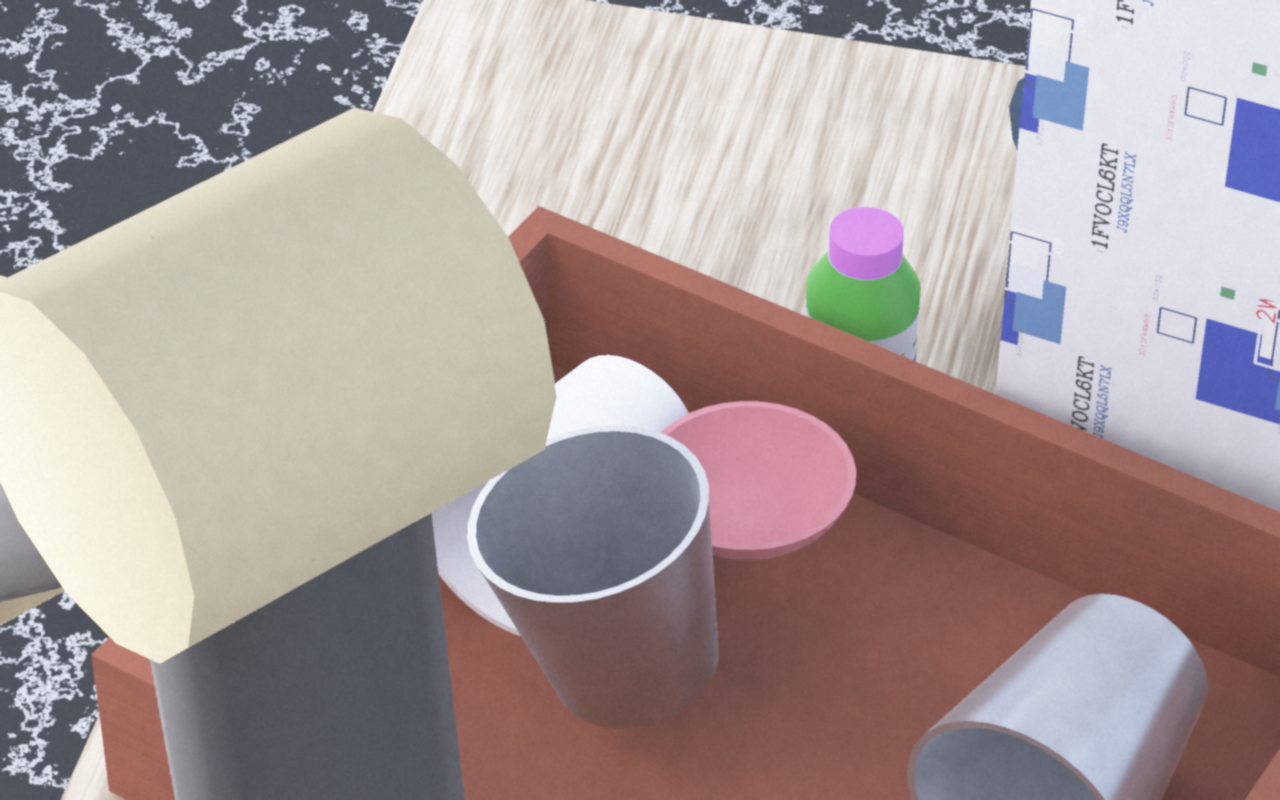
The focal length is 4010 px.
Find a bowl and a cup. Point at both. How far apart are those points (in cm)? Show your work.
Bowl: pixel (767, 476), depth ≈ 157.2 cm
Cup: pixel (597, 542), depth ≈ 151.2 cm
Difference across the image ≈ 7.0 cm
Depth difference = 157.2 − 151.2 = 6.0 cm
Straight-line distance = √(difference across the image² + depth difference²) = √(7.0² + 6.0²) = 9.2 cm
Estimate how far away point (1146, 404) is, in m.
1.551
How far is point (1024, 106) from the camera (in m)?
1.482
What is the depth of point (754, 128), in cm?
180.6
